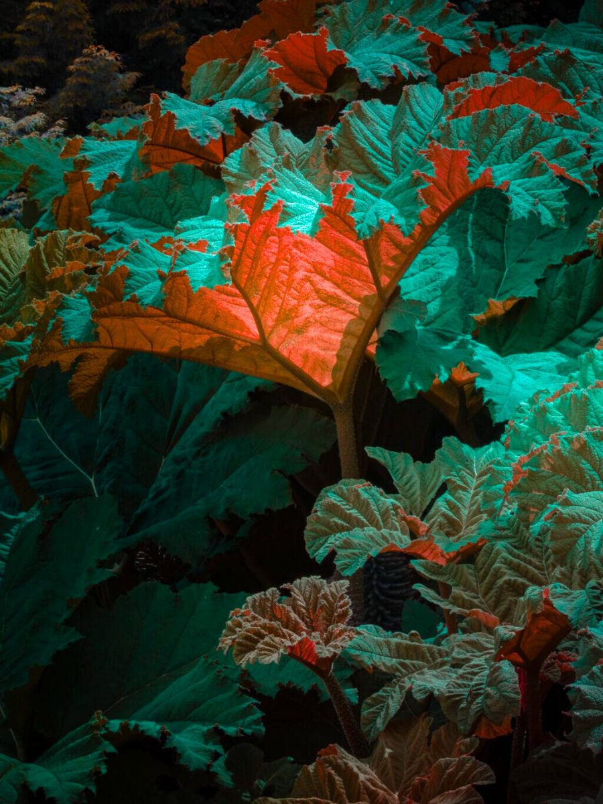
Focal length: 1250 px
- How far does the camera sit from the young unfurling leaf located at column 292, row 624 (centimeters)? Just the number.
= 335.3
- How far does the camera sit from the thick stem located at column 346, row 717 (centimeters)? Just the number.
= 350.1
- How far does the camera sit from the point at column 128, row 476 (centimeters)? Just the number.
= 501.4
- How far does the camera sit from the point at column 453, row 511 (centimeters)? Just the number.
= 352.0
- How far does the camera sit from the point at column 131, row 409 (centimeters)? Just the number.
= 511.5
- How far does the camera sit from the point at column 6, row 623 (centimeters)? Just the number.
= 410.2
